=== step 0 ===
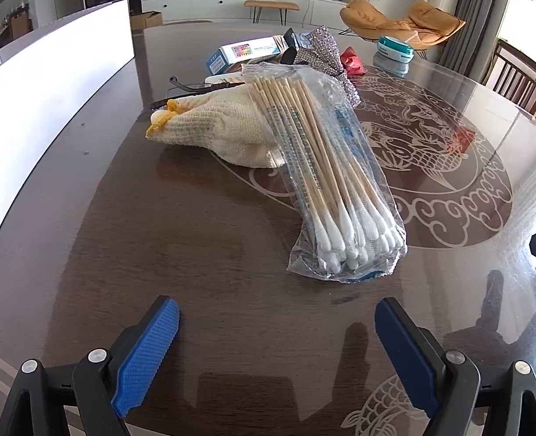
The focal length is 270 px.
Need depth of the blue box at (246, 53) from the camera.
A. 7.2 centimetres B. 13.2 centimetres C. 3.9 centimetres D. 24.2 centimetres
D
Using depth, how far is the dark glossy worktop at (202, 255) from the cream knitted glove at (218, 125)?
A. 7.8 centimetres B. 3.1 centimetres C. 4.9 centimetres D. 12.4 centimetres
A
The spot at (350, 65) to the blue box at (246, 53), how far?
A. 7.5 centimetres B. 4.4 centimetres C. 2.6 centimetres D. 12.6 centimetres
D
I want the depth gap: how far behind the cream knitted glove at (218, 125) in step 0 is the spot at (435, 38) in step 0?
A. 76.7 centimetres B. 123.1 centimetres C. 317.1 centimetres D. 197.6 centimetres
B
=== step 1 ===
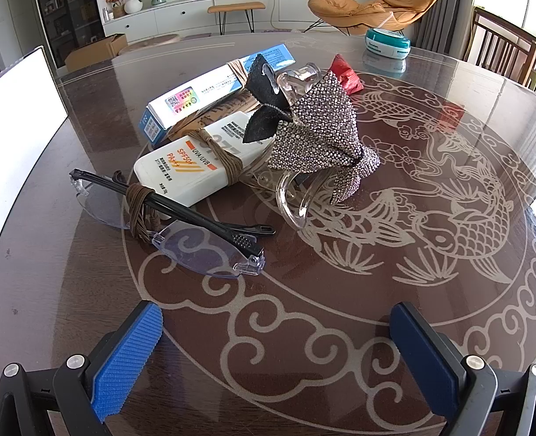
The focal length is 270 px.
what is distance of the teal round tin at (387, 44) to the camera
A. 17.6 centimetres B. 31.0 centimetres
B
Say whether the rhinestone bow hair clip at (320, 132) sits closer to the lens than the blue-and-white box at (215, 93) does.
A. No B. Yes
B
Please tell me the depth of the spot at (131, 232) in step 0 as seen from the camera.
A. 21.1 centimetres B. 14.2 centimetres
B
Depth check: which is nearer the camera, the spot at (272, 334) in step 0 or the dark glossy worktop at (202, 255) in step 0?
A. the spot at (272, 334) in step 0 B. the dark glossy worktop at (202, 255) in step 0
A
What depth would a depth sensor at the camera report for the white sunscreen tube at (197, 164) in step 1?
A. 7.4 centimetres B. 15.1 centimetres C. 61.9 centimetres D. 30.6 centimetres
B
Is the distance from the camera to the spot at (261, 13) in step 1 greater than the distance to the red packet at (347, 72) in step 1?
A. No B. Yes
B
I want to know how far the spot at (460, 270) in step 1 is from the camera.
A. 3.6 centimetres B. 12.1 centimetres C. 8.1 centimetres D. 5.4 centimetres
B
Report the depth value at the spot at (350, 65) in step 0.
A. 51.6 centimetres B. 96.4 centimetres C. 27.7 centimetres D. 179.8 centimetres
C
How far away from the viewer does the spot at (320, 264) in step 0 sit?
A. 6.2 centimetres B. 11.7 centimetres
B
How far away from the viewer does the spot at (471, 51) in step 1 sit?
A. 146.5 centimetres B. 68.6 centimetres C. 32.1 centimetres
A
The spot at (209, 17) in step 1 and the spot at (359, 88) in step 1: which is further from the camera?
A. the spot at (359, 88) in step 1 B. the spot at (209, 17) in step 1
B
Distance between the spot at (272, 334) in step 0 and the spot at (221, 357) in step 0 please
2.6 centimetres
